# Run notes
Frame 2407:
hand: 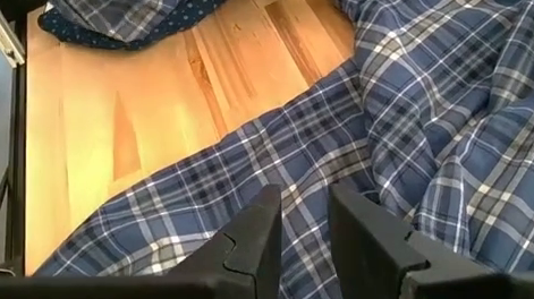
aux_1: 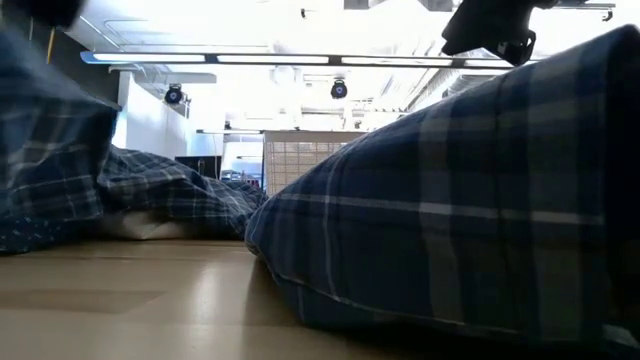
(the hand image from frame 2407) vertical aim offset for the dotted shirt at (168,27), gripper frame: 25 mm up
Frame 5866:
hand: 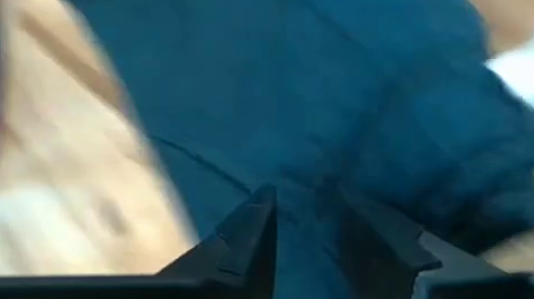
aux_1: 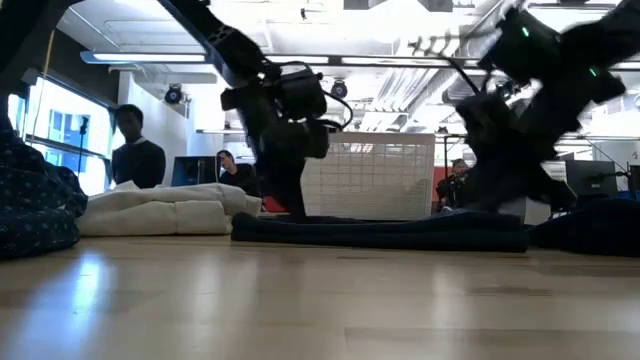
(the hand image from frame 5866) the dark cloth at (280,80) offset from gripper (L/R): 7 mm to the left
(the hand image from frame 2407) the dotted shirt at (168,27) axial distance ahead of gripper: 358 mm
